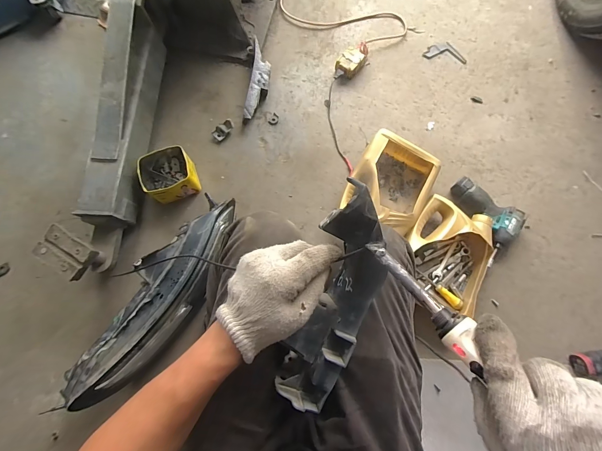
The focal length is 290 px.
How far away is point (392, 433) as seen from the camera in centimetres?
35.1

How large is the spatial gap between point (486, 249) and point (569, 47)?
0.844 metres

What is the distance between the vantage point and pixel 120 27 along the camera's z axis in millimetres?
795

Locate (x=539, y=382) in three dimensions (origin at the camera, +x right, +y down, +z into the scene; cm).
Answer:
(14.9, 9.8, 18.2)

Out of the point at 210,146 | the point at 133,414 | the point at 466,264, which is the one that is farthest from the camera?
the point at 210,146

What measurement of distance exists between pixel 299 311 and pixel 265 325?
3.3cm

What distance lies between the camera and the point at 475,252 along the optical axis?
0.798 metres

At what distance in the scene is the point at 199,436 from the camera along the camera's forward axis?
348 mm

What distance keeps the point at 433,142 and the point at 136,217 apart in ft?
3.034

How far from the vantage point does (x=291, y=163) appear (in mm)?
894

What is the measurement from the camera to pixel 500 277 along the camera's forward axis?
0.809 m

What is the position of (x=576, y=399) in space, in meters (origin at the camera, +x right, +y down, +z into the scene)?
(0.158, 0.100, 0.167)

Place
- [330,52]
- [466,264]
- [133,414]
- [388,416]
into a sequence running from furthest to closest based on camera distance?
1. [330,52]
2. [466,264]
3. [388,416]
4. [133,414]

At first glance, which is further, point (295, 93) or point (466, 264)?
point (295, 93)

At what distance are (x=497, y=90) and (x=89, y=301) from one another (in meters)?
1.405

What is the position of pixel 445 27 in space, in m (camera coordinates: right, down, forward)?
(0.510, -0.701, 1.030)

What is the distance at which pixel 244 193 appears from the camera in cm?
86.1

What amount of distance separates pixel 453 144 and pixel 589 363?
664mm

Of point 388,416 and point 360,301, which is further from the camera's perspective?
point 388,416

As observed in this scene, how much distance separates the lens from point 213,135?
90.8cm

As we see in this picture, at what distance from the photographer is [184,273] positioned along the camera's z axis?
690mm

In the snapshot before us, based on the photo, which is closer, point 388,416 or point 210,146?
point 388,416

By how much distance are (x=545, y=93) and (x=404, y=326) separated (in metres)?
1.050
